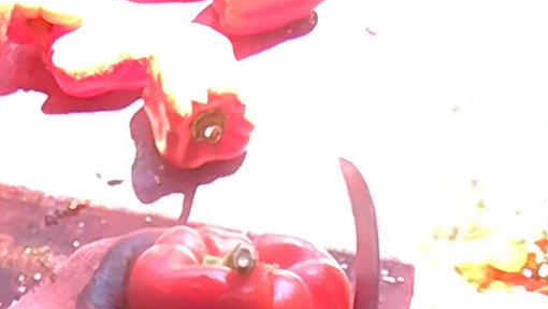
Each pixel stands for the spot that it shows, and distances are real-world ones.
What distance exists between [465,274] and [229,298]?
0.564 metres

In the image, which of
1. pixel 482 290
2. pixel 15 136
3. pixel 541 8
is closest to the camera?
pixel 15 136

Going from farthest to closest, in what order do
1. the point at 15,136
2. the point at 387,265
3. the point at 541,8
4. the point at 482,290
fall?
1. the point at 541,8
2. the point at 482,290
3. the point at 15,136
4. the point at 387,265

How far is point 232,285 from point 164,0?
0.561m

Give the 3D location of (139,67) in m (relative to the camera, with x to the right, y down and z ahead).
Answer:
(-0.129, -0.083, 0.616)

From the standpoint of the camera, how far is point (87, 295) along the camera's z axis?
0.287 metres

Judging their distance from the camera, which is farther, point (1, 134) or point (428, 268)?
point (428, 268)

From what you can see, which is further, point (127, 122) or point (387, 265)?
point (127, 122)

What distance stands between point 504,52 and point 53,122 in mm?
881

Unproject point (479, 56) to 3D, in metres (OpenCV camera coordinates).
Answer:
(0.348, -0.170, 1.202)

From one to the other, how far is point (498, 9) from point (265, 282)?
3.866ft

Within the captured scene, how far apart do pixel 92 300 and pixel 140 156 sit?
31.3 cm

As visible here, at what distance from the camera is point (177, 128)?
0.541 meters

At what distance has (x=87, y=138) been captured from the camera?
60.5 centimetres

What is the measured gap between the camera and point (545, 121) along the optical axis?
1.127 metres

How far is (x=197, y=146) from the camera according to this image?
56.2 cm

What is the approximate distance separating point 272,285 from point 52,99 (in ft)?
1.506

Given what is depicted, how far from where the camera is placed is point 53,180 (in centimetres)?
57.2

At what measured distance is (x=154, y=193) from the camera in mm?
562

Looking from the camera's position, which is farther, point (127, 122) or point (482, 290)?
point (482, 290)

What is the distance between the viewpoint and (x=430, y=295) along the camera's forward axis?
76.4cm

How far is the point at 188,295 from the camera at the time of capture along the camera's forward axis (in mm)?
255

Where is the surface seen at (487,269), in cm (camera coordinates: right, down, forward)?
(22.5, 12.4, 76.4)
